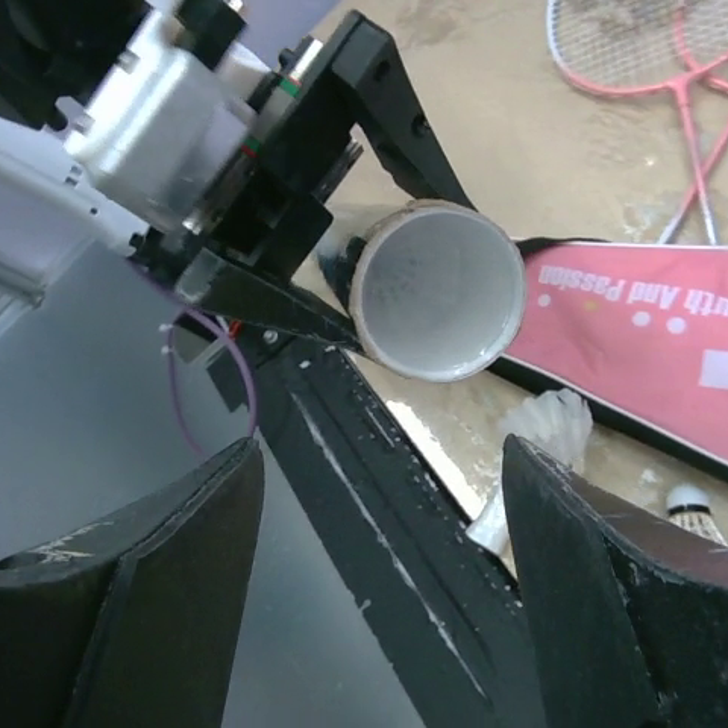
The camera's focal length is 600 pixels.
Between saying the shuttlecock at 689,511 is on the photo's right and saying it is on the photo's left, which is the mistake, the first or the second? the second
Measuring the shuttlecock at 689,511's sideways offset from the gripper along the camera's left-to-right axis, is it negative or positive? positive
